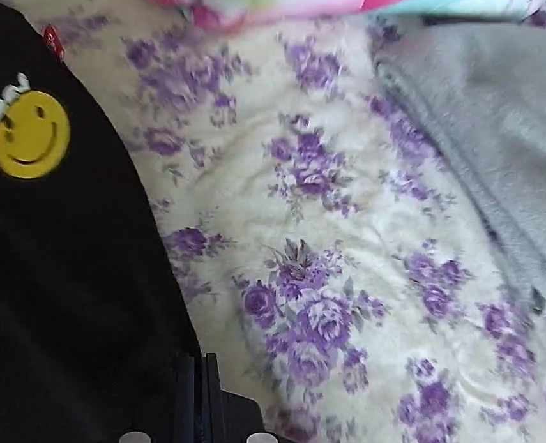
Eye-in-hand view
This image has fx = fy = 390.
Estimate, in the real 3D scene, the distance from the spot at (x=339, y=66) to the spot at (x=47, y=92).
Somewhere around 6.5 inches.
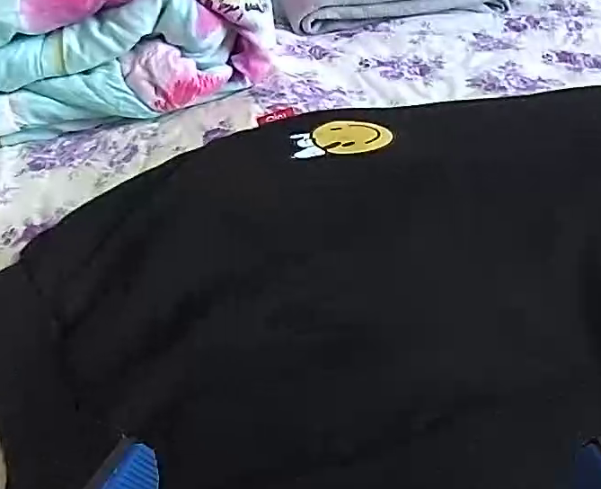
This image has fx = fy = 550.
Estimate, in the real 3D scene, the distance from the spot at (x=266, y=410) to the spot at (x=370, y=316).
Somewhere around 2.0 inches.
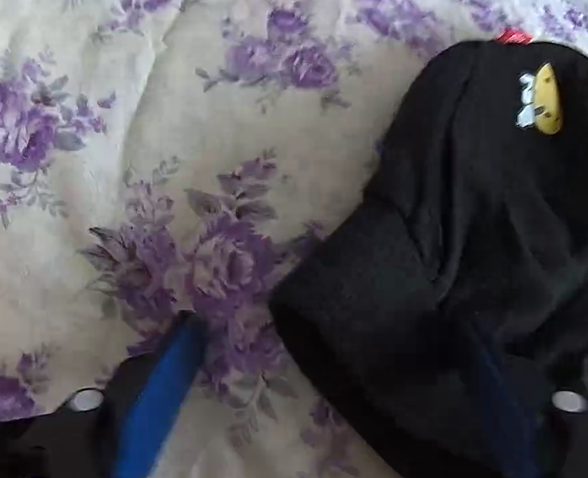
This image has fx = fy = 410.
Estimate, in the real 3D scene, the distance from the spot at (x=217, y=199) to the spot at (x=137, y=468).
Somewhere around 3.0 inches.
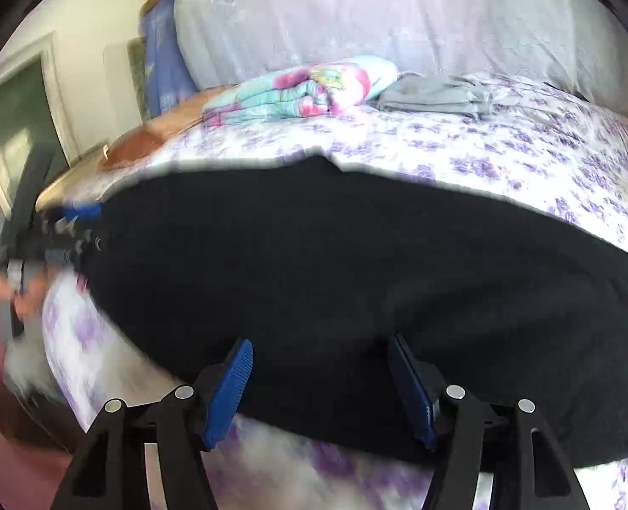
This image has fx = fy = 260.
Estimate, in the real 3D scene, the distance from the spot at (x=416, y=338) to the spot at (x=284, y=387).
Somewhere around 2.9 inches.
